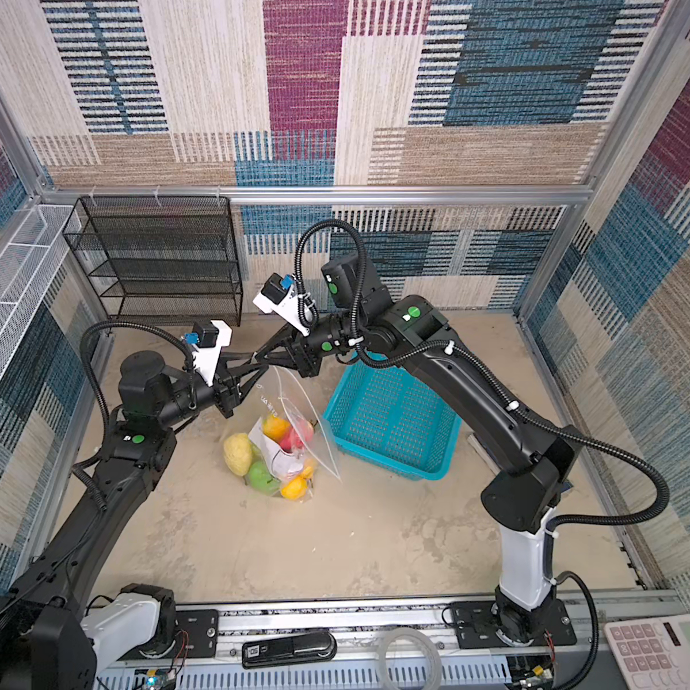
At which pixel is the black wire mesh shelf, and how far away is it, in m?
(140, 254), 1.106 m
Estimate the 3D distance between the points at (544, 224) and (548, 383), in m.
0.400
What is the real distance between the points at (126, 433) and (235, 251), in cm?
58.6
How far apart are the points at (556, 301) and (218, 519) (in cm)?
97.5
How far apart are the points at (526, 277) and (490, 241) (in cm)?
18.0
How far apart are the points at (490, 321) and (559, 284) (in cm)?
19.3
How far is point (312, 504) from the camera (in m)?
0.889
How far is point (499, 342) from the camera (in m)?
1.172
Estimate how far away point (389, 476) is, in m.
0.928
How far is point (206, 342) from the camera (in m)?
0.612
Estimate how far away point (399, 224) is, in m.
1.057
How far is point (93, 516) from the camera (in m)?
0.481
